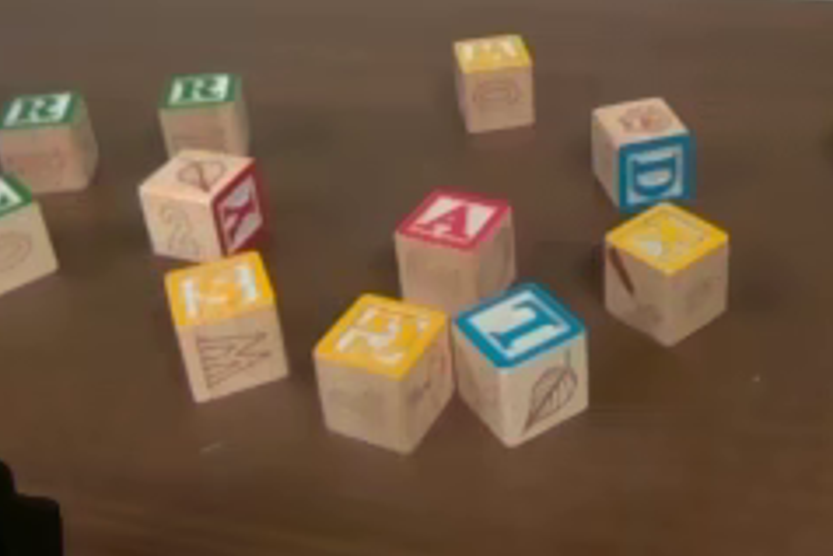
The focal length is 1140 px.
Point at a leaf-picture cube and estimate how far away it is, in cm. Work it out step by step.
Position in the image: (516, 337)
Endpoints: (459, 392), (583, 335)
Size in pixels = √((583 - 459)² + (392 - 335)²) = 136 px
Real size ≈ 4.2 cm
Depth = focal length × real size / size in pixels = 1140 × 4.2 / 136 = 35.2 cm
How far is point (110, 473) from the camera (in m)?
0.332
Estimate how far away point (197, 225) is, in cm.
41.4
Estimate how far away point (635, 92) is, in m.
0.538
